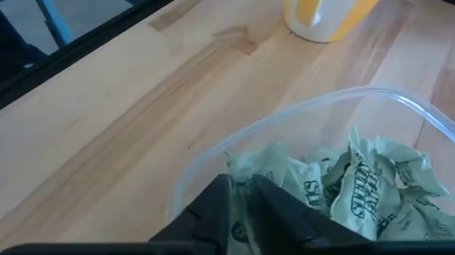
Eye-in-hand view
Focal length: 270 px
For the packet at 240,223, what's the left/right correction for the gripper? Give it in centimeters.
0.3 cm left.
Where is the packet at 240,223 vertically relative to where my hand is pointing, in the wrist camera image? Give it in centimeters.
0.9 cm down.
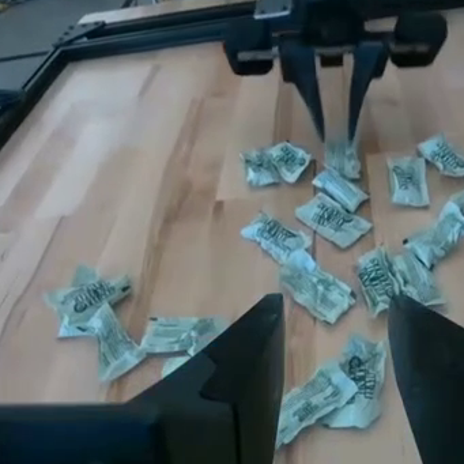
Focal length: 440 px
Where is the packet vertically relative to where my hand is pointing, in the wrist camera image? Give it in centimeters.
10.6 cm down.
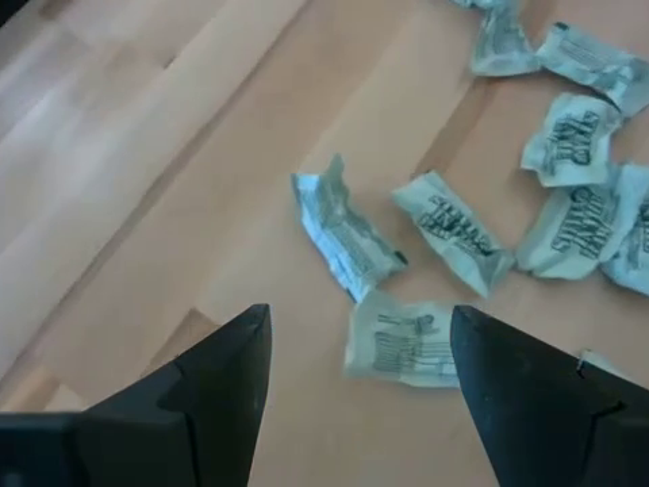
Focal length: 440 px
Where is the packets vertically relative to where my hand is pointing, in the wrist camera image? Give it in centimeters.
3.4 cm down.
